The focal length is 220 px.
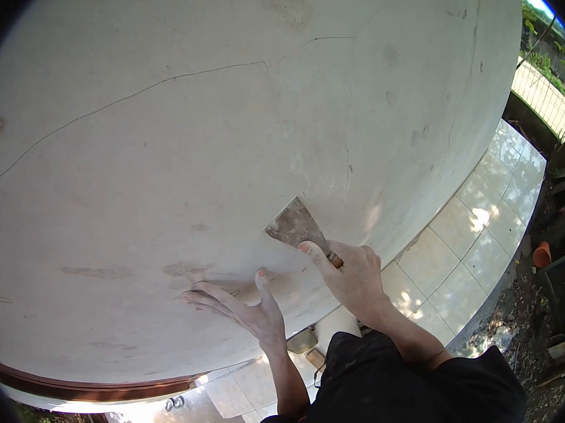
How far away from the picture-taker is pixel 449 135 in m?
0.42

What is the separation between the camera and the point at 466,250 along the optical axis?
1.18m

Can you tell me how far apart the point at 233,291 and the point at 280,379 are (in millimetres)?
194

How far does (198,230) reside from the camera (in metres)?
0.19

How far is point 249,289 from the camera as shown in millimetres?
352

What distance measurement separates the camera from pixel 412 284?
128.7cm

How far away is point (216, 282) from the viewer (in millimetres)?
281

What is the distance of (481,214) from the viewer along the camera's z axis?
123.5 centimetres

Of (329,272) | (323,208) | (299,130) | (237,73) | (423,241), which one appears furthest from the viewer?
(423,241)

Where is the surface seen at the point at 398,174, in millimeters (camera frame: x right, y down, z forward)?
(225, -74, 375)

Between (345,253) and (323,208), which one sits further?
(323,208)

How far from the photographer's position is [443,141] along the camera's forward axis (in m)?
0.42

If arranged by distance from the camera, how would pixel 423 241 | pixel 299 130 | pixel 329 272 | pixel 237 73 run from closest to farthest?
pixel 237 73 → pixel 299 130 → pixel 329 272 → pixel 423 241

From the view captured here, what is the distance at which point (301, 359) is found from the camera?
4.293 feet

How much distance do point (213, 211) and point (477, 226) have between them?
6.432 feet

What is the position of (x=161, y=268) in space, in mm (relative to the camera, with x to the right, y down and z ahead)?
(-127, 58, 197)

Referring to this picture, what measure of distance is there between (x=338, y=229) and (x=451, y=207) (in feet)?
5.30

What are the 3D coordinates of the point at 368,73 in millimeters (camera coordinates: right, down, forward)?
(82, -134, 166)

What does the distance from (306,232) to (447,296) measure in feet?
4.96

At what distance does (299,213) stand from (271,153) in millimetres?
92

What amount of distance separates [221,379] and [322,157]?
6.546 ft

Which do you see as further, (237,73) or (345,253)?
(345,253)

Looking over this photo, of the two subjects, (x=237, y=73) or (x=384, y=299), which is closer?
(x=237, y=73)
